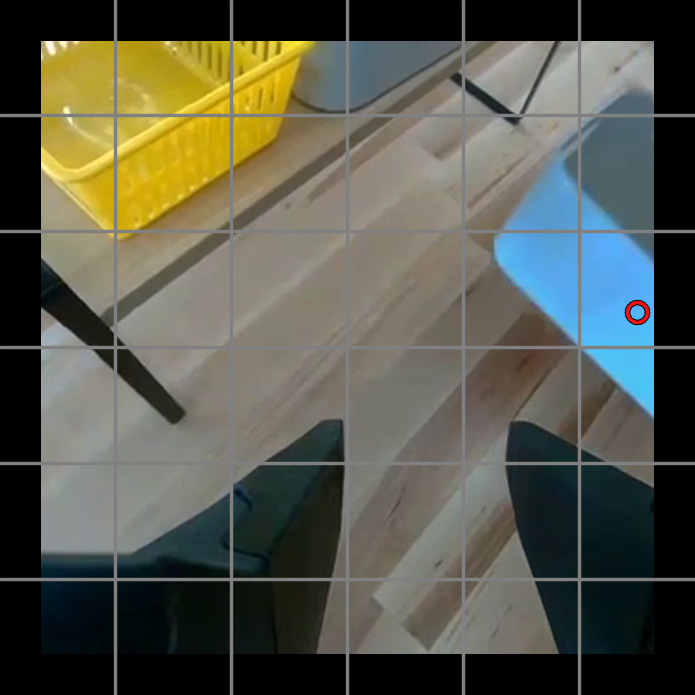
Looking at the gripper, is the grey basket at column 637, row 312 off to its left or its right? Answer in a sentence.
Compared with the jaws, the grey basket at column 637, row 312 is off to the right.
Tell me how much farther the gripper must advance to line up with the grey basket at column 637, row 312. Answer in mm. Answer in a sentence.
The remaining forward travel before the fingers are even with the grey basket at column 637, row 312 is 196 mm.
